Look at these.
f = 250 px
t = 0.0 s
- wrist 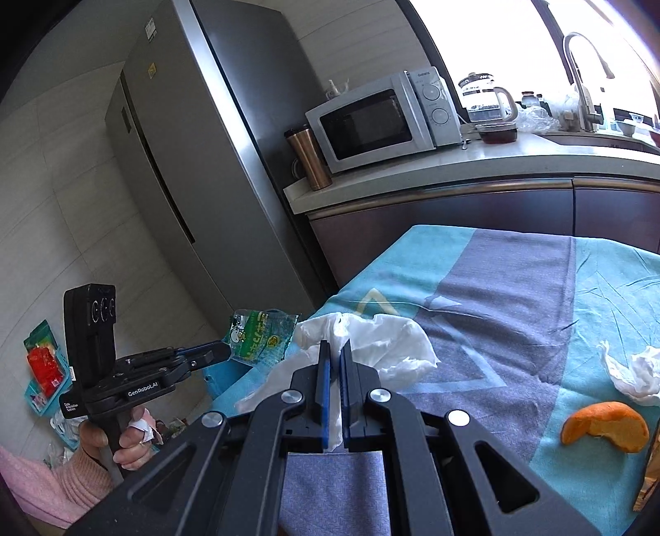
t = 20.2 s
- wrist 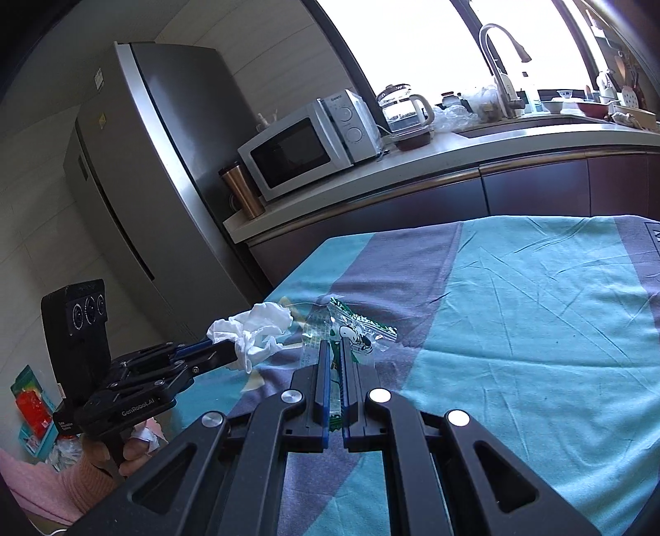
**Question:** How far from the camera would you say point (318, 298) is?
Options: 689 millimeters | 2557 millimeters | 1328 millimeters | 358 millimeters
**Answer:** 358 millimeters

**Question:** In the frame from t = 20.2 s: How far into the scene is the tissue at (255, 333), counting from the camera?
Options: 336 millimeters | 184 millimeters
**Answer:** 184 millimeters

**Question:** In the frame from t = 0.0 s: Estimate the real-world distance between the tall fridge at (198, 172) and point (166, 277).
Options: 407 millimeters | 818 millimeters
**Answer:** 818 millimeters

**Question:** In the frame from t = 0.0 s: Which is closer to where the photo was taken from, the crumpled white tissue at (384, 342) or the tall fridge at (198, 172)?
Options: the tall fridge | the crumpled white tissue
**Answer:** the crumpled white tissue

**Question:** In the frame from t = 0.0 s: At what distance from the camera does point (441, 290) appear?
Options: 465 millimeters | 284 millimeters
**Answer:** 284 millimeters

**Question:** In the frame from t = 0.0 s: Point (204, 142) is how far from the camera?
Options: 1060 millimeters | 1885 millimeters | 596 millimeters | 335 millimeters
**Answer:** 596 millimeters

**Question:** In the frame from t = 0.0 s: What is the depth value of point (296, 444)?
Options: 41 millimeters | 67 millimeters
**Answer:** 67 millimeters

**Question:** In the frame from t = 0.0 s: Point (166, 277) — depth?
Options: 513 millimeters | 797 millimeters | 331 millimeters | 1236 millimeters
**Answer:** 1236 millimeters

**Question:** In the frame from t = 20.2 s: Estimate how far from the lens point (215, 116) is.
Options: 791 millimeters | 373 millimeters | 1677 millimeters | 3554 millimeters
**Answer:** 791 millimeters

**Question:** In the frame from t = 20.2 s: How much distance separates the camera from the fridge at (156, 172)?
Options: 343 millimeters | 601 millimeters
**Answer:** 601 millimeters

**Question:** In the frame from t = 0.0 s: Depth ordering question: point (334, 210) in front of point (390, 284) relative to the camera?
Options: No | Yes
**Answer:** No

